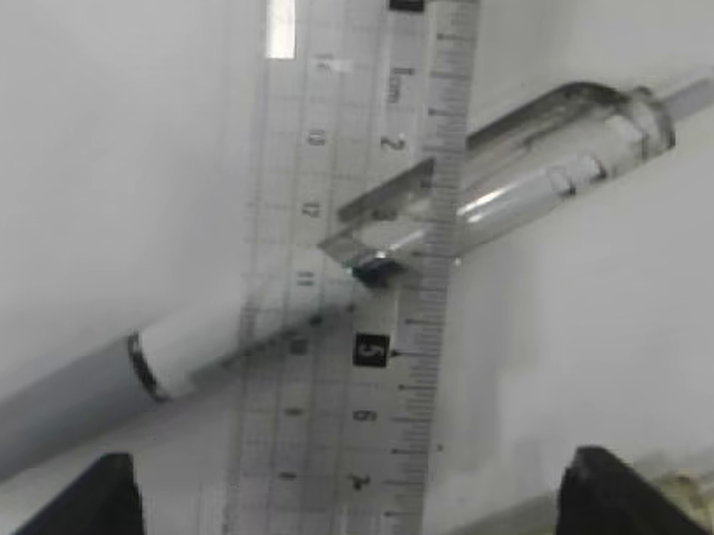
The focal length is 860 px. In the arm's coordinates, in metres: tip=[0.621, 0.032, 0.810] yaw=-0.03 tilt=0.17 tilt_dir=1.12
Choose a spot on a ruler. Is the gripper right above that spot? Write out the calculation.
Ruler: pixel (353, 311)
Where the gripper would land: (339, 430)
Offset right in the picture ~ 0.002 m
Offset up in the picture ~ 0.021 m
Picture right, in the arm's axes = (cos(yaw), sin(yaw)) = (cos(-0.03), sin(-0.03)) = (1.000, -0.030)
Picture up, in the arm's axes = (-sin(yaw), cos(yaw)) = (0.030, 1.000)
Move = offset right * picture right + offset up * picture up = 0.002 * (1.000, -0.030) + 0.021 * (0.030, 1.000) = (0.003, 0.021) m
New position = tip + move = (0.621, 0.032) + (0.003, 0.021) = (0.624, 0.053) m
Length of the move = sqrt(0.003**2 + 0.021**2) = 0.021 m
Lined up (within 0.02 m)? 0.021 >= 0.02, so no
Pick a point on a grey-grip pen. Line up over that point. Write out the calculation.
Grey-grip pen: pixel (195, 355)
Where the gripper would land: (339, 430)
Offset right in the picture ~ -0.021 m
Offset up in the picture ~ 0.015 m
Picture right, in the arm's axes = (cos(yaw), sin(yaw)) = (cos(-0.03), sin(-0.03)) = (1.000, -0.030)
Picture up, in the arm's axes = (-sin(yaw), cos(yaw)) = (0.030, 1.000)
Move = offset right * picture right + offset up * picture up = -0.021 * (1.000, -0.030) + 0.015 * (0.030, 1.000) = (-0.021, 0.016) m
New position = tip + move = (0.621, 0.032) + (-0.021, 0.016) = (0.600, 0.048) m
Length of the move = sqrt((-0.021)**2 + 0.016**2) = 0.026 m
Lined up to begin with (within 0.02 m)? 0.026 >= 0.02, so no
